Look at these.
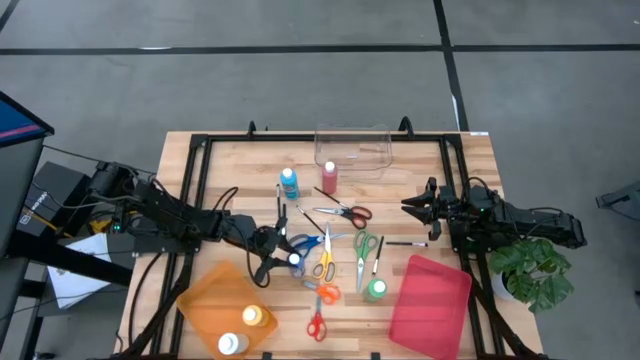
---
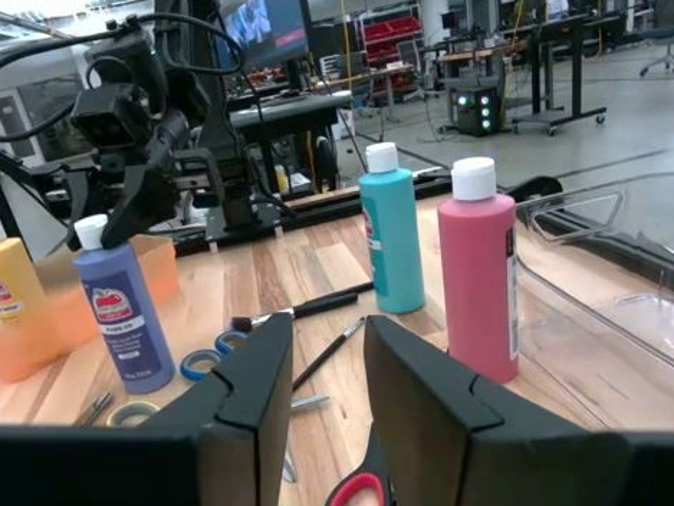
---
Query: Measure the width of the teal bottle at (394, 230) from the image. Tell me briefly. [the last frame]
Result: Close to 4.8 centimetres.
